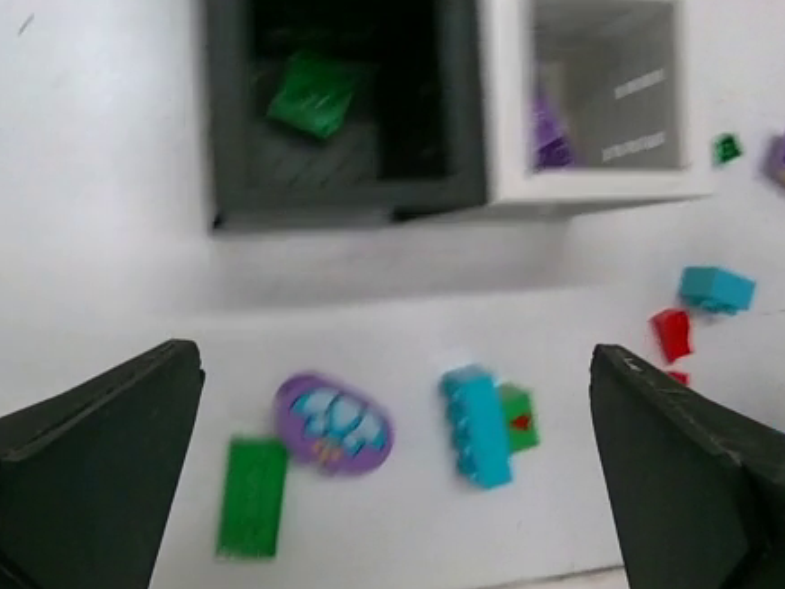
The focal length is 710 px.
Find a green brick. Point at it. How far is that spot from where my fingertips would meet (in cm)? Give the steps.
Where the fingertips would meet: at (391, 358), depth ≈ 14.9 cm
Green brick: at (317, 90), depth ≈ 34.2 cm
Forward = object depth − fingertip depth = 34.2 − 14.9 = 19.3 cm
Right of the fingertips ≈ -4.3 cm
Down from the fingertips ≈ -10.8 cm
Total distance = √(forward² + right² + down²) = √(19.3² + (-4.3)² + (-10.8)²) = 22.5 cm
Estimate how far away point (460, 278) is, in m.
0.41
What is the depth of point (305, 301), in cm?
39.0
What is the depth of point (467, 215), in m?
0.41
